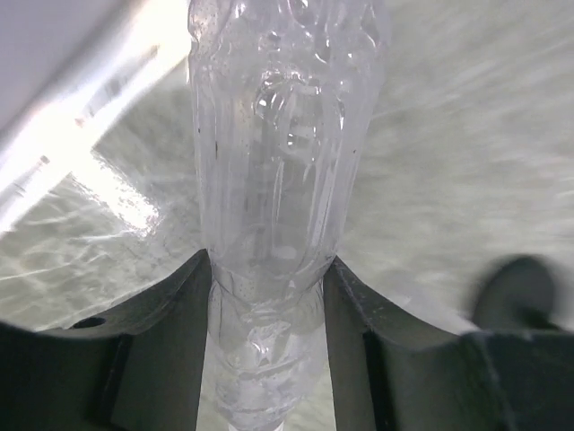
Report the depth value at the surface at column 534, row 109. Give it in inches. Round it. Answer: 12
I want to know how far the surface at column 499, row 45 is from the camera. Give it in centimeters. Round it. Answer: 28
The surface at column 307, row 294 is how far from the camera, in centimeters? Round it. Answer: 15
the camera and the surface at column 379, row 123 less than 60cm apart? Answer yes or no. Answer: Yes
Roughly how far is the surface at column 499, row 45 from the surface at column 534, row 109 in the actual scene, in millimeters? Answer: 68
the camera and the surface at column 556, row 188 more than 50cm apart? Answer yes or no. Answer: No
